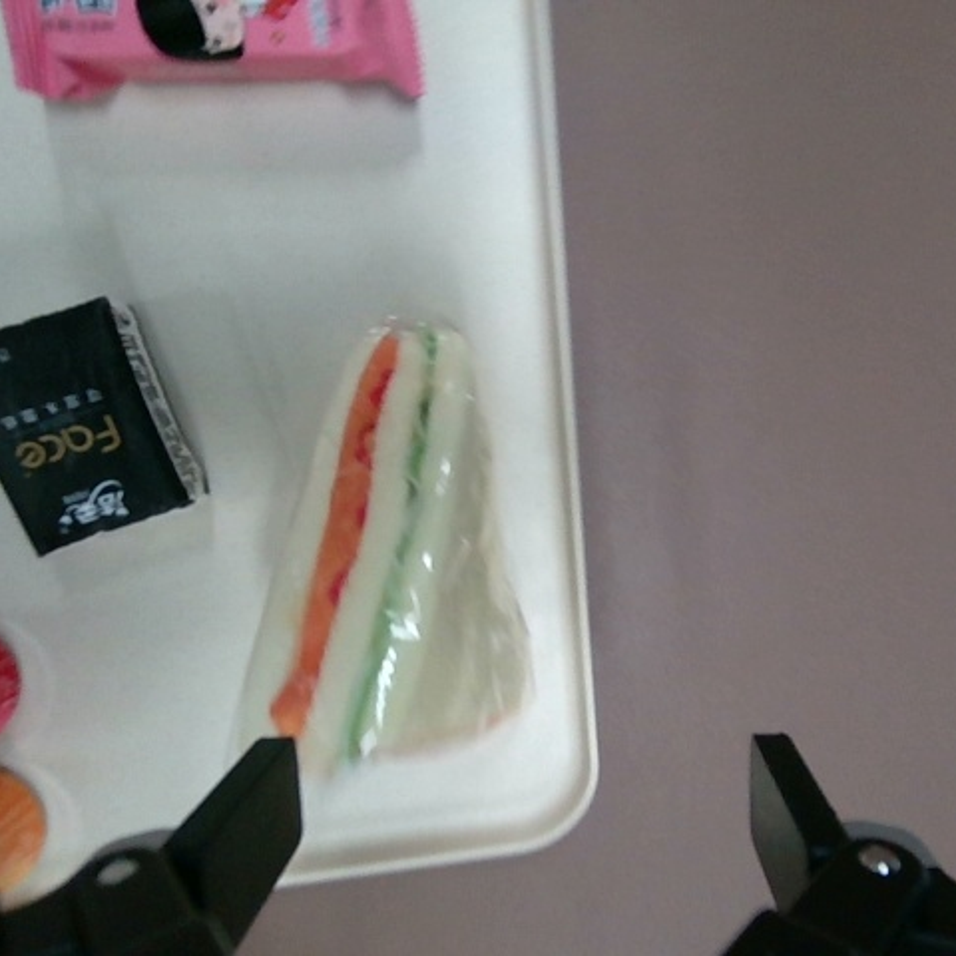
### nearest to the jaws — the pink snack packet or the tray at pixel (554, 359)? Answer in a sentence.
Closer one's the tray.

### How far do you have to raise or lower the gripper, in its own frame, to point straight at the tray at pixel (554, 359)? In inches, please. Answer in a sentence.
Shift 3.2 inches up.

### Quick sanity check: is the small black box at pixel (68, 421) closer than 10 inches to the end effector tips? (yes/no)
Yes

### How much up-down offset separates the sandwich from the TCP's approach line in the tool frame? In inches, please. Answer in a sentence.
Shift 0.9 inches up to line up.

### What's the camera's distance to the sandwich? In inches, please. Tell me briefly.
Close to 8.6 inches.

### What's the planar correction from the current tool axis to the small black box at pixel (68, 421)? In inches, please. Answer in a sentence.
Shift 6.1 inches left and 2.4 inches up.

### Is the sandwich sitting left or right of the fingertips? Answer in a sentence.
The answer is left.

